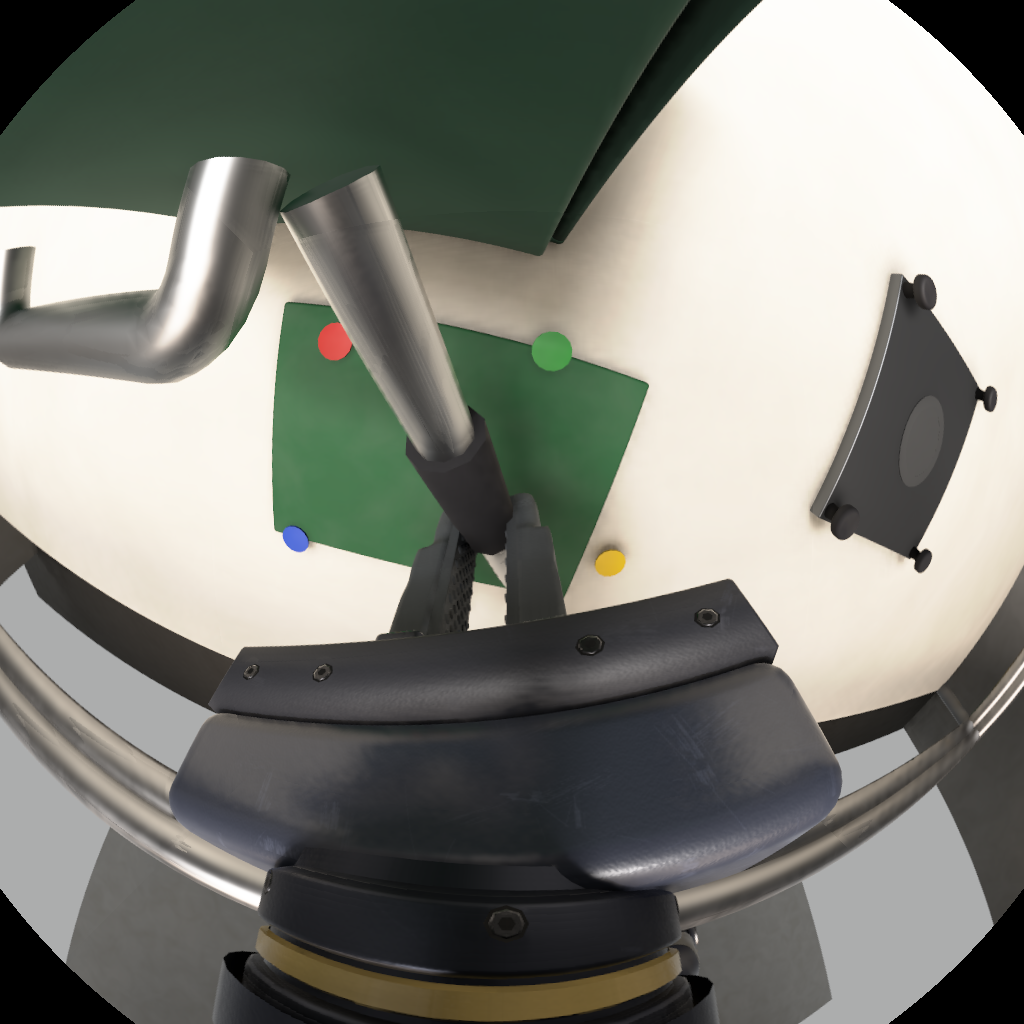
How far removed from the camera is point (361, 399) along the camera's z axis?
203mm

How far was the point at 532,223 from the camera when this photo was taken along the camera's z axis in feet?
0.366

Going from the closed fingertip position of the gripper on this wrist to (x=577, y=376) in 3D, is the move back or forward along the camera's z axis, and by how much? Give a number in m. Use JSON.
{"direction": "forward", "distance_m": 0.044}

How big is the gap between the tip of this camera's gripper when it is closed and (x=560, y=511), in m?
0.091

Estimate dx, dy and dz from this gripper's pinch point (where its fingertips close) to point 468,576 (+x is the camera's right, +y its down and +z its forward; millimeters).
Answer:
(-7, 19, -24)

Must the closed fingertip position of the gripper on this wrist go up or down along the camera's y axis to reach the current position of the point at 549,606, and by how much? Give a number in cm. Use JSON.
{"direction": "down", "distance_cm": 1.8}

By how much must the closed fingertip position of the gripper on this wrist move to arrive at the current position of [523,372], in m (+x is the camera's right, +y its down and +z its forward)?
(0.014, -0.079, 0.043)

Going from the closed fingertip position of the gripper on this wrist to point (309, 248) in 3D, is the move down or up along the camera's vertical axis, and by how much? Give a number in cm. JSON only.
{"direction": "up", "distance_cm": 4.1}

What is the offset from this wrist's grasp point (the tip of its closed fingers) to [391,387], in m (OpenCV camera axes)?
(-0.015, -0.027, -0.088)

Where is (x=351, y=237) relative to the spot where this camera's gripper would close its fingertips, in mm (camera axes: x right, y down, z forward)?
(-14, -41, -116)

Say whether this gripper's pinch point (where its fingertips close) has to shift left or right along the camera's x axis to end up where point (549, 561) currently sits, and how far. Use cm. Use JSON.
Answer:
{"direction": "right", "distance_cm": 1.9}

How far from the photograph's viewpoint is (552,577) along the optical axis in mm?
98

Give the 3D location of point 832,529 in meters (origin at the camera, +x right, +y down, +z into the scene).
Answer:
(0.243, 0.013, 0.219)

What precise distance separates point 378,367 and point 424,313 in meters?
0.013

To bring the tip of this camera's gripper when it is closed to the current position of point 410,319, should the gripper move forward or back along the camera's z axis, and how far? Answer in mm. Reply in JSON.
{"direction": "back", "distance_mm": 99}

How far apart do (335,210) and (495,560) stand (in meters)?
0.138

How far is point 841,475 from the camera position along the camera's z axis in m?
0.219

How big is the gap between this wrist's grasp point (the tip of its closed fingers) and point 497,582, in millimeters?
116

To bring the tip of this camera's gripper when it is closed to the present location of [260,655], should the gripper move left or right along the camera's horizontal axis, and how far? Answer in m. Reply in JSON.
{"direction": "left", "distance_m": 0.049}
